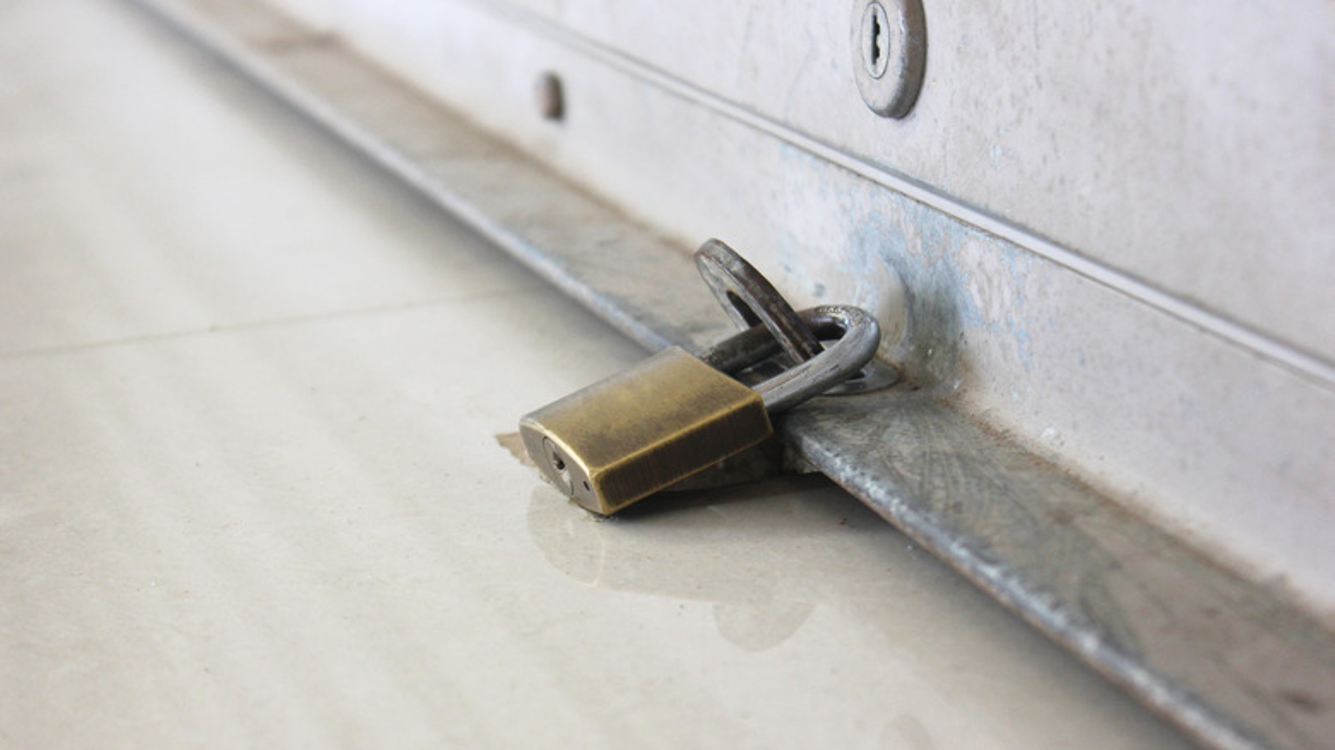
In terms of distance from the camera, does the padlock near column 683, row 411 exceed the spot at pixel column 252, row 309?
no
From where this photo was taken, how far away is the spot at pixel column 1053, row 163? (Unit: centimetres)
I'd say 28.3 cm.
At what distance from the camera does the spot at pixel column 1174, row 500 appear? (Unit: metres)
Somewhere near 0.270 m.
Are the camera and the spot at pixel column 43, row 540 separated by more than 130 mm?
yes
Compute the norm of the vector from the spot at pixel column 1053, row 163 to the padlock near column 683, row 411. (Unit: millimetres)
Approximately 67 mm.
